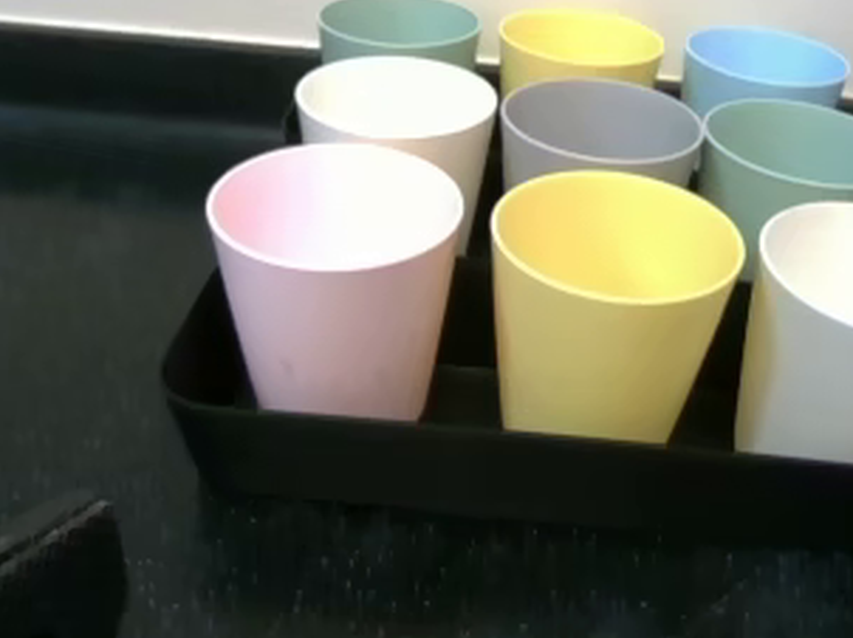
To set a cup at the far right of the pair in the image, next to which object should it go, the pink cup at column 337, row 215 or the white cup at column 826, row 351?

the white cup

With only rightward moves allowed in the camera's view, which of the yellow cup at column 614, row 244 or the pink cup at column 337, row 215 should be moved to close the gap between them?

the pink cup

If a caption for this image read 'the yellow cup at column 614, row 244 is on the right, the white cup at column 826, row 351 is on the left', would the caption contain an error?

yes

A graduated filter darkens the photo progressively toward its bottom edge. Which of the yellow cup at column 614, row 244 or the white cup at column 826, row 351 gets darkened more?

the white cup

